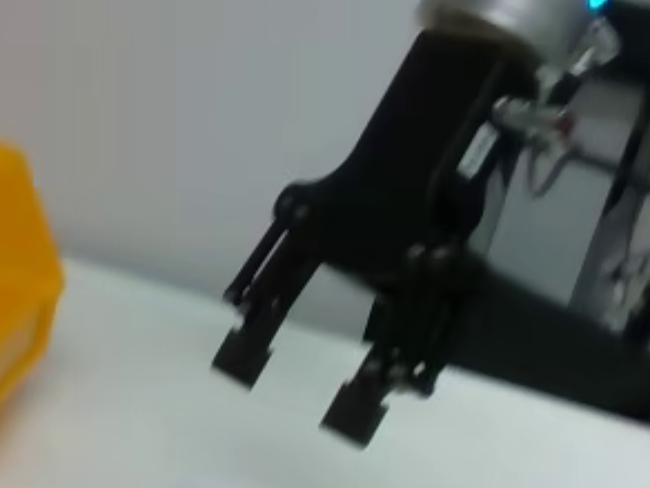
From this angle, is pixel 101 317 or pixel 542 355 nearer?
pixel 101 317

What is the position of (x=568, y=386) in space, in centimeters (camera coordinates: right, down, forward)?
(30.1, 17.9, 174.1)

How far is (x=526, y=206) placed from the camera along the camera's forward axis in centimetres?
269.0

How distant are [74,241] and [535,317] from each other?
3.788ft

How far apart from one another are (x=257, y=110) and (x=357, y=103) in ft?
0.206

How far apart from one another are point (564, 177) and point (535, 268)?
0.618 ft

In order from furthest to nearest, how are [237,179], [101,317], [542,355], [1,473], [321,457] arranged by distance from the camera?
[542,355] > [237,179] > [101,317] > [321,457] > [1,473]

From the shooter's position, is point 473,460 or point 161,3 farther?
point 161,3

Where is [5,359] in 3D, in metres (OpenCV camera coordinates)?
(-0.138, 0.050, 0.574)

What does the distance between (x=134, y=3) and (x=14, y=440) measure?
34.6 cm

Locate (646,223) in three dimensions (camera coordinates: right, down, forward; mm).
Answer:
(615, -36, 2737)

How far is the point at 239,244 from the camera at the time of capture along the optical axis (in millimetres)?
889

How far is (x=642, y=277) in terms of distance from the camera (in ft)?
8.379

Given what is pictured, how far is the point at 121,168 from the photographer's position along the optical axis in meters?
0.879

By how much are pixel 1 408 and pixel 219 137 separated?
29.6cm

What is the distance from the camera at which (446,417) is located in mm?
766

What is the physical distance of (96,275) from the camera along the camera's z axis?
2.772ft

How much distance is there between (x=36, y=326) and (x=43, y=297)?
16 millimetres

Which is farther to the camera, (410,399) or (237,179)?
(237,179)

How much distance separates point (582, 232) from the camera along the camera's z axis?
269.4cm

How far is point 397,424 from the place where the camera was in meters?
0.738

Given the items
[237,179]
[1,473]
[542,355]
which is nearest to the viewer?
[1,473]

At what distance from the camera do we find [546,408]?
82.1 centimetres
